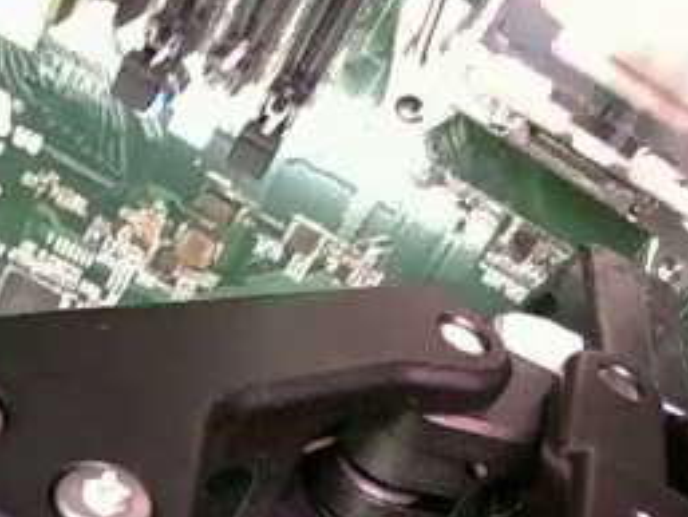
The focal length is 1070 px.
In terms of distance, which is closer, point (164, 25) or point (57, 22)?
point (57, 22)

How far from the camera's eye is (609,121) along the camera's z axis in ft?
0.595

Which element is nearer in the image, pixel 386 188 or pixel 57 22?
pixel 57 22

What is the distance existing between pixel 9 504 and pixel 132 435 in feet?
0.041

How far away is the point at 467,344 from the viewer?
11.6cm

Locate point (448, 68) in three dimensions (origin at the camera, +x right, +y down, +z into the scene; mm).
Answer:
(18, -31, 181)

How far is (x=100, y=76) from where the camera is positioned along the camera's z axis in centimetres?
19.9

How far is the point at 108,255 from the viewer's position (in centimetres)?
21.4

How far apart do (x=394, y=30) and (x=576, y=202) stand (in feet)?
0.144

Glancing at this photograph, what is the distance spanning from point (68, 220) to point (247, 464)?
0.122 m

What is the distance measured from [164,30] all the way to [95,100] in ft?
0.082

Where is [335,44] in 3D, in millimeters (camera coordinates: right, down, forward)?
(-1, -36, 187)

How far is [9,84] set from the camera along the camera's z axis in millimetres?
203

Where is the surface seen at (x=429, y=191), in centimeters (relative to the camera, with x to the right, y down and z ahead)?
(1.6, -1.2, 19.7)

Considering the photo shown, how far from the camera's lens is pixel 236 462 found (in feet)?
0.320

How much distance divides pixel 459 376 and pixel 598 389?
18 millimetres

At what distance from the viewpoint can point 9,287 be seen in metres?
0.220

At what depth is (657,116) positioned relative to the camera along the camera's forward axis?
0.584ft

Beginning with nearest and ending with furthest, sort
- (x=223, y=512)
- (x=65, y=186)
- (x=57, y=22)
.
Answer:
(x=223, y=512) < (x=57, y=22) < (x=65, y=186)

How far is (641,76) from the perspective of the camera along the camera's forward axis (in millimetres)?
174

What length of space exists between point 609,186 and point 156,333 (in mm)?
110

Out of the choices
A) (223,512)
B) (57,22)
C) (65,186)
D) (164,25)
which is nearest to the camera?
(223,512)

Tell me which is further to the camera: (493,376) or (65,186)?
(65,186)
